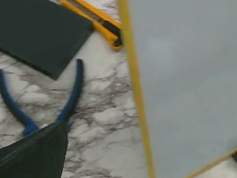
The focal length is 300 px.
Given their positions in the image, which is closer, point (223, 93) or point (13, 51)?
point (223, 93)

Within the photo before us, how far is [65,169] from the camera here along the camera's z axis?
379 mm

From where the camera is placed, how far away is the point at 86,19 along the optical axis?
45.1 centimetres

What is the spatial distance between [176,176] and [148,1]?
22.2 centimetres

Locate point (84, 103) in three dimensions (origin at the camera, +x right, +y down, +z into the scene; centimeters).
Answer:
(-4.4, 2.0, 41.8)

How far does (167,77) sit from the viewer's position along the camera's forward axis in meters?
0.239

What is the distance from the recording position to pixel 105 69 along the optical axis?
44.2 centimetres

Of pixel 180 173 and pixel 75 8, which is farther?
pixel 75 8

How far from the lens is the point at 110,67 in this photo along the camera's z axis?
1.454 ft

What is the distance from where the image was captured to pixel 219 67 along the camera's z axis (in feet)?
0.844

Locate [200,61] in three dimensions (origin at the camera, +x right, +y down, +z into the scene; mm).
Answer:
(68, -23, 243)

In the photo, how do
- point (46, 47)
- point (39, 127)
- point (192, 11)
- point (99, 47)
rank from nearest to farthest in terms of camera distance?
point (192, 11), point (39, 127), point (46, 47), point (99, 47)

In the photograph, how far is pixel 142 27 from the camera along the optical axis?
0.202 metres

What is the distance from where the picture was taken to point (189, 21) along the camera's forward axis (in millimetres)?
213

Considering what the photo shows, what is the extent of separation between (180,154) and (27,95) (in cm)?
22.1

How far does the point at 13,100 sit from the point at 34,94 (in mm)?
29

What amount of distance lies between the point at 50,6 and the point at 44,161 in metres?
0.371
